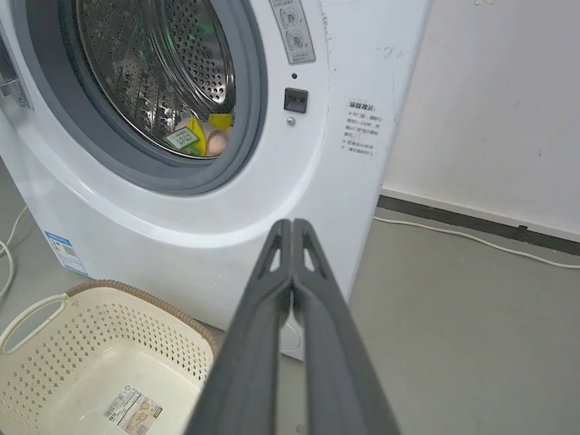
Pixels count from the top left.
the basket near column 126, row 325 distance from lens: 58.6 cm
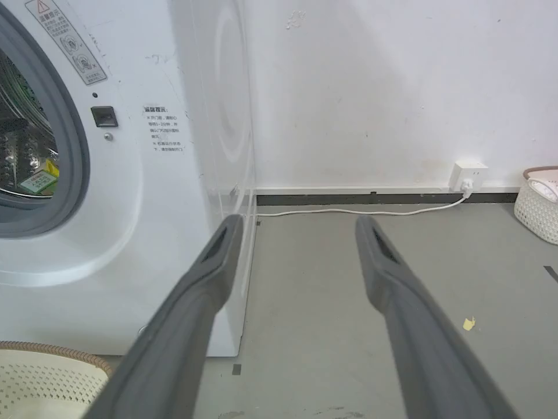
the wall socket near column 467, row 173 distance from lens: 88.1 cm
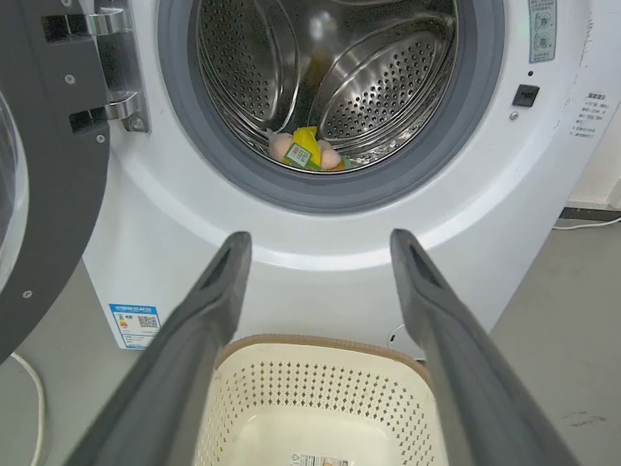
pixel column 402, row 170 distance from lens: 42.0 cm
